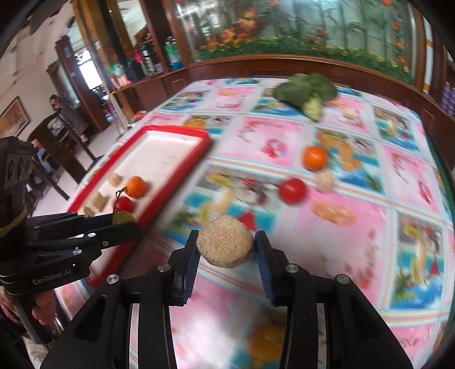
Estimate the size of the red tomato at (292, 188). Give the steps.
Real size ≈ 2.9 cm
Opposite edges: (291, 178), (294, 205)
Apparent size = sqrt((294 - 291)^2 + (205 - 178)^2) = 27 px
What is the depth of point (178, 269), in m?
0.08
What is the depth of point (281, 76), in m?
0.95
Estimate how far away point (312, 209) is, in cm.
18.3
